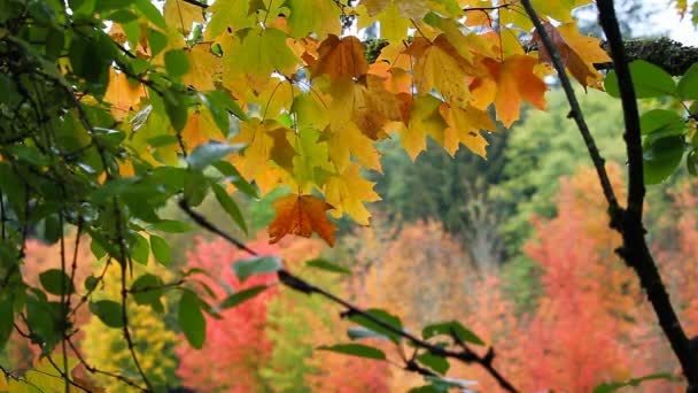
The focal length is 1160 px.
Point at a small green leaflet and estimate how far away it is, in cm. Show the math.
Position in the image: (355, 351)
Endpoints: (317, 347), (385, 354)
Apparent size = sqrt((385 - 317)^2 + (354 - 347)^2) = 68 px
Real size: about 5.6 cm
Distance = focal length * real size / apparent size = 1160 * 5.6 / 68 = 95.5 cm
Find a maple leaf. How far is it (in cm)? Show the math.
Position in the image: (509, 86)
Endpoints: (473, 94), (541, 79)
Apparent size = sqrt((541 - 473)^2 + (94 - 79)^2) = 70 px
Real size: about 9.7 cm
Distance = focal length * real size / apparent size = 1160 * 9.7 / 70 = 160.7 cm
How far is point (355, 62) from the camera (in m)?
1.63
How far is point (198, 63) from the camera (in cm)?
172.8
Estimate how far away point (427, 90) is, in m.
1.62
